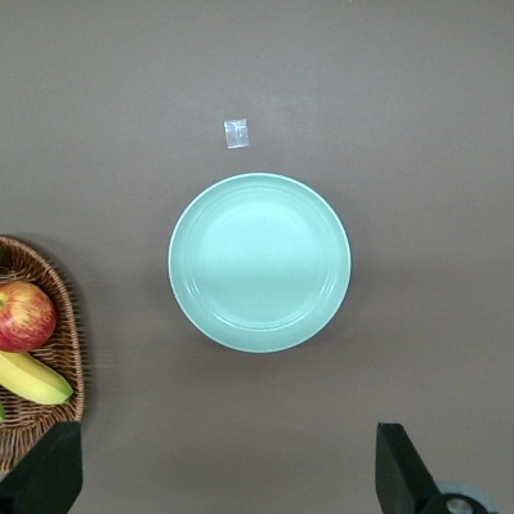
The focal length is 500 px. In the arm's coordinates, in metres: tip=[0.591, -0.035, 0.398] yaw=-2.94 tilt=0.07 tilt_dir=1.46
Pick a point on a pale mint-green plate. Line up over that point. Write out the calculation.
Pale mint-green plate: at (259, 249)
Where the gripper would land: (260, 245)
Gap right in the image ≈ -0.001 m
Gap up in the image ≈ -0.005 m
Image right, in the arm's axes = (cos(yaw), sin(yaw)) = (cos(-2.94), sin(-2.94)) = (-0.980, -0.200)
Image up, in the arm's axes = (-sin(yaw), cos(yaw)) = (0.200, -0.980)
Move = gap right * image right + gap up * image up = -0.001 * (-0.980, -0.200) + (-0.005) * (0.200, -0.980) = (0.000, 0.005) m
Target = tip + move = (0.591, -0.035) + (0.000, 0.005) = (0.591, -0.030) m
Distance to move = sqrt(0.000^2 + 0.005^2) = 0.005 m
Lined up before the move (within 0.02 m)? 0.005 < 0.02, so yes
